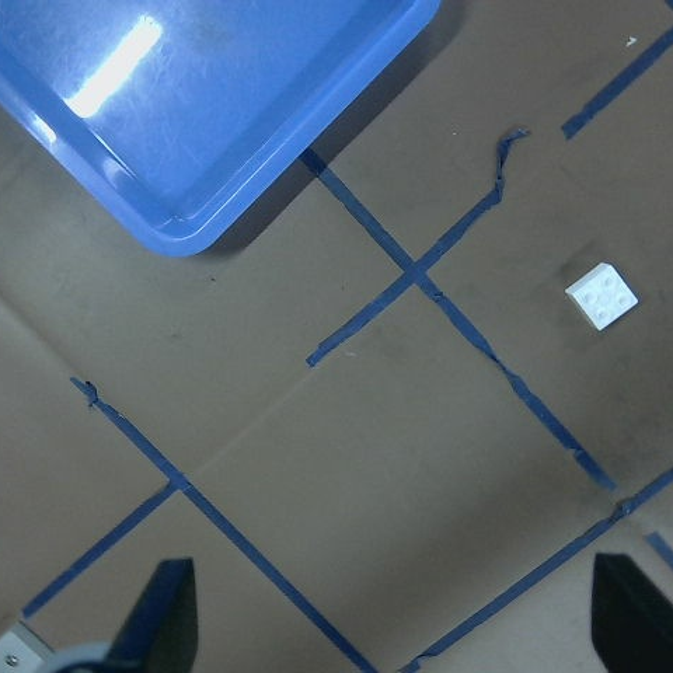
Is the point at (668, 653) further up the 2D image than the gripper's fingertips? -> No
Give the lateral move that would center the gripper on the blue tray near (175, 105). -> 12.8 cm left
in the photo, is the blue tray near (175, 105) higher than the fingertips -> Yes
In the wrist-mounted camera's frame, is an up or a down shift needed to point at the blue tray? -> Up
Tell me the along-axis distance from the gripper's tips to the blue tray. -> About 31.2 cm
